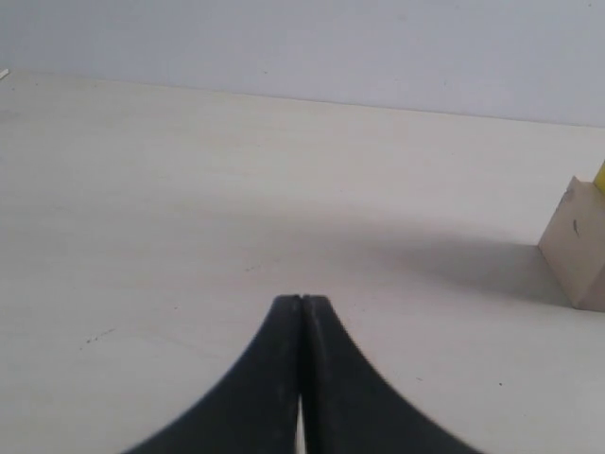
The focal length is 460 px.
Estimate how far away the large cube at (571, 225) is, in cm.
39.0
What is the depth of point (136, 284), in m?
0.357
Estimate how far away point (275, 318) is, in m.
0.101
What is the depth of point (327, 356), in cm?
8.6
